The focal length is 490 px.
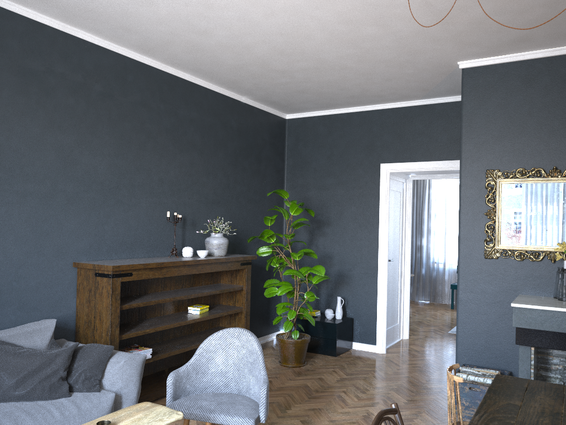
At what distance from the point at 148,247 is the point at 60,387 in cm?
174

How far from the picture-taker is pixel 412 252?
34.0 ft

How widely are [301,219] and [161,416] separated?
3.15m

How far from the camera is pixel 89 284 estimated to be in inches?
150

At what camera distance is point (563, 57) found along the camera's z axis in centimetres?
399

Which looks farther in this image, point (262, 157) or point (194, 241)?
point (262, 157)

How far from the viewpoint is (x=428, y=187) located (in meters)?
10.2

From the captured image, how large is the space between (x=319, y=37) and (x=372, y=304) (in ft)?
10.9

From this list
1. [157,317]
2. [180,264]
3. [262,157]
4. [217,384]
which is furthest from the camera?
[262,157]

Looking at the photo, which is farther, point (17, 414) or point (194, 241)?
point (194, 241)

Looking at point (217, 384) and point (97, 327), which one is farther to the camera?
point (97, 327)

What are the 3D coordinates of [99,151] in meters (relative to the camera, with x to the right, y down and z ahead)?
(-1.53, -0.57, 4.07)

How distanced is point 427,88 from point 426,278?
5.75 m

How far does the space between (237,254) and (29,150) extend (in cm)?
240

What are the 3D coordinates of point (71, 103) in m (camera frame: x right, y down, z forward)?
(-1.66, -0.91, 3.84)

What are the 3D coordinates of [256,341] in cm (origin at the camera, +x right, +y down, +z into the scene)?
(-17, 77, 313)

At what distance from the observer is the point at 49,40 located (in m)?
3.67

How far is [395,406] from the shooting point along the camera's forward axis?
1923mm

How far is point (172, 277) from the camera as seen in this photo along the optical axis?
4762 mm

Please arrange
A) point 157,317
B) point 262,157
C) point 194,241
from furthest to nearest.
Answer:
point 262,157 → point 194,241 → point 157,317

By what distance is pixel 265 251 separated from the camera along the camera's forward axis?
18.0 feet

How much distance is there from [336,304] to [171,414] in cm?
398

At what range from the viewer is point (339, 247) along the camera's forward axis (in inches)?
245
